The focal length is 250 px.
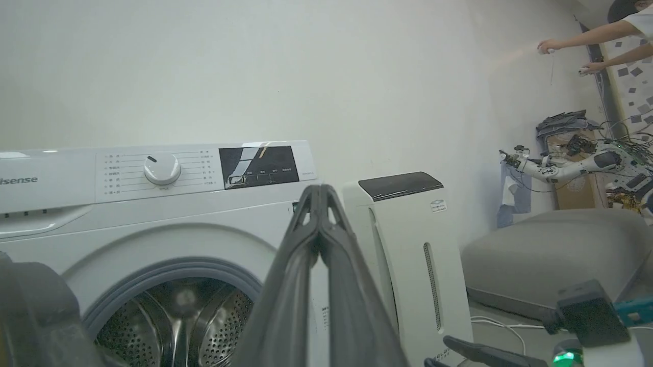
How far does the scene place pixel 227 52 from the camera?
0.857 meters

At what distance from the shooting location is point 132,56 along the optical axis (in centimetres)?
73.2

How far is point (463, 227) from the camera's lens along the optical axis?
138.5cm

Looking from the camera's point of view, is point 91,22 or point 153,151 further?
point 91,22

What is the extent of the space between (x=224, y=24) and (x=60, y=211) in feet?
2.568

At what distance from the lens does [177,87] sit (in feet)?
2.521

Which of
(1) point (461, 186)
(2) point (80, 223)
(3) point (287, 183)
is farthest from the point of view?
(1) point (461, 186)

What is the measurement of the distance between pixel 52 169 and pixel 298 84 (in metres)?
0.777

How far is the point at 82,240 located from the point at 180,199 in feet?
0.475

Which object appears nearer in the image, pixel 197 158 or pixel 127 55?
pixel 197 158

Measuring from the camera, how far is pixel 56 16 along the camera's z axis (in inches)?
24.62

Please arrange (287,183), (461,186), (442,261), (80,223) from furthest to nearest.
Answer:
(461,186) > (442,261) > (287,183) > (80,223)

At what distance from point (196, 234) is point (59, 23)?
741 millimetres

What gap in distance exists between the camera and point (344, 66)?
108.7 centimetres

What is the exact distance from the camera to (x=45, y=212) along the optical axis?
0.345m

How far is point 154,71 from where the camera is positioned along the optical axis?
0.747 m

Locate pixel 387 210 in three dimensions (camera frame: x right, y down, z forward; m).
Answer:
(0.214, 0.115, 0.836)

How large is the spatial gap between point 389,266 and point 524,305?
804 millimetres

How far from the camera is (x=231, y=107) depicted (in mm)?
841

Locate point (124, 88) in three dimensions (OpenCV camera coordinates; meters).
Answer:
(-0.569, -0.253, 0.693)

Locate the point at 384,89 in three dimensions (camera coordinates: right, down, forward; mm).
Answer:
(288, -413, 1174)

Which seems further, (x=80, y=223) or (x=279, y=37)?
(x=279, y=37)

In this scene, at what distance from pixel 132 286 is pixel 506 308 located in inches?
57.94
